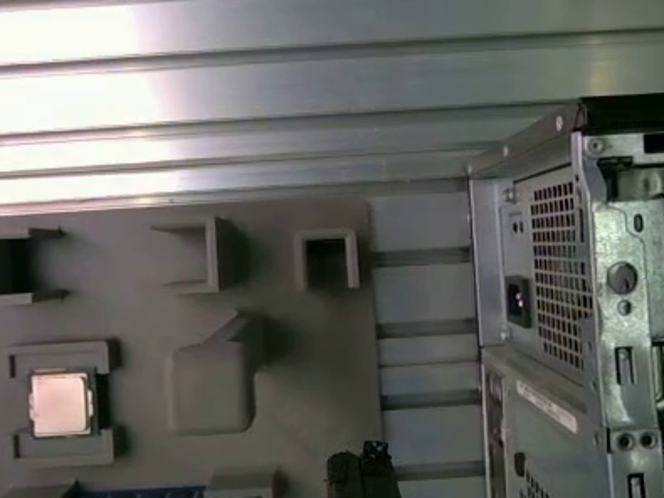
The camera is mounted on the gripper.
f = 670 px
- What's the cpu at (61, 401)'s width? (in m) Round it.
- 0.03 metres
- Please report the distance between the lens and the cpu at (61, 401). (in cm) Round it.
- 35 centimetres
